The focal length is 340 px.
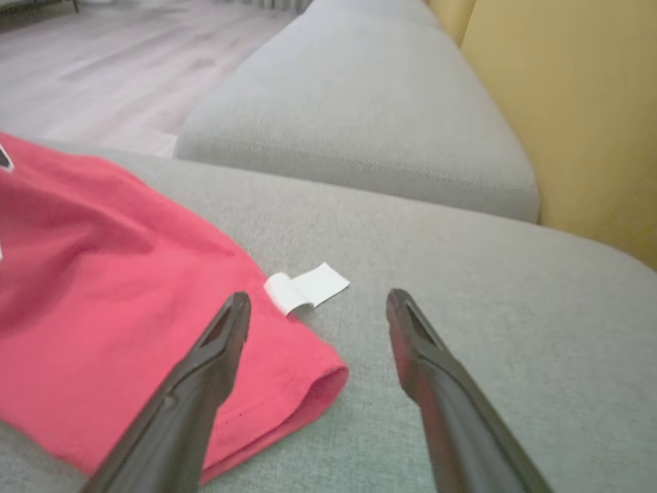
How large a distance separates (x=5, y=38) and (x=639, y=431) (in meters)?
2.758

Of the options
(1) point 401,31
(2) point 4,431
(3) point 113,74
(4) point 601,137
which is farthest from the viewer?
(3) point 113,74

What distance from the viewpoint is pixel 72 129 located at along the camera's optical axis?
109.2 centimetres

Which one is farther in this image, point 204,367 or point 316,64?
point 316,64

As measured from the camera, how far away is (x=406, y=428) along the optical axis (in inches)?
6.35

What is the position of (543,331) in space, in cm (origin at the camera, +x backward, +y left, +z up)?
(-22.7, -14.4, -5.7)

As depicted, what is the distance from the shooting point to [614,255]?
1.126 ft

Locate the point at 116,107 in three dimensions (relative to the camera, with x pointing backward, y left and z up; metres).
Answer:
(-1.245, 0.790, 0.516)

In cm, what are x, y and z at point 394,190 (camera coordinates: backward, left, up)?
(-46.9, -8.9, 7.5)

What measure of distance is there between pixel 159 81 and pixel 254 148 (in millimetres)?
1344

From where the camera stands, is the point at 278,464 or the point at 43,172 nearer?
the point at 278,464

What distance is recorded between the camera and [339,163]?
466 mm

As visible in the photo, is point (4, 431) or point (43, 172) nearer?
point (4, 431)

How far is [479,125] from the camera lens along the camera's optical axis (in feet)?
1.851

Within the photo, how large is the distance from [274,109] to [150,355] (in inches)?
16.71

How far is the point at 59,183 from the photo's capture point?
19.8cm

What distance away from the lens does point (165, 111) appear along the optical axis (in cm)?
127.3

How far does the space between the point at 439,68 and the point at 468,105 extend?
0.199 meters

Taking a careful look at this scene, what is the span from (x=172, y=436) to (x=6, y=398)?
0.447 ft

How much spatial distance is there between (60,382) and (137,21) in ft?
9.350

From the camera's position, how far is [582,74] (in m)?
0.509

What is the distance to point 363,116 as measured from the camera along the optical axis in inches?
20.16

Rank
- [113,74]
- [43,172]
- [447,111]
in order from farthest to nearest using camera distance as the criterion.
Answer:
[113,74] → [447,111] → [43,172]
